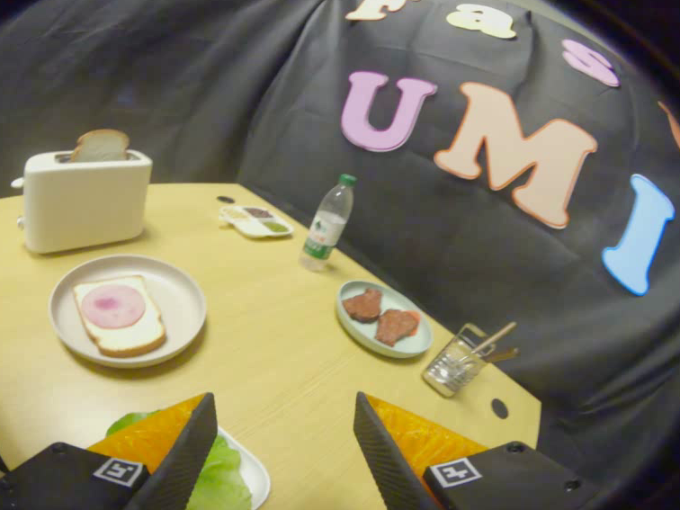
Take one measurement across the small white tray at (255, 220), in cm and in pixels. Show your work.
True span ≈ 18.2 cm
Edges: (220, 218), (293, 227)
Span in the image = √((293 − 220)² + (227 − 218)²) = 74 px
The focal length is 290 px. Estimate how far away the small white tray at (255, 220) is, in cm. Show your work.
Distance = focal length × true span ÷ span in the image = 290 × 18.2 ÷ 74 = 71.3 cm
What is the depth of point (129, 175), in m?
0.378
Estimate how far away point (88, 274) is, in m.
0.343
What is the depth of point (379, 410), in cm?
12.1
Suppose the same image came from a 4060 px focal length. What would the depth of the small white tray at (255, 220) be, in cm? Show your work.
Distance = focal length × true span ÷ span in the image = 4060 × 18.2 ÷ 74 = 998.5 cm
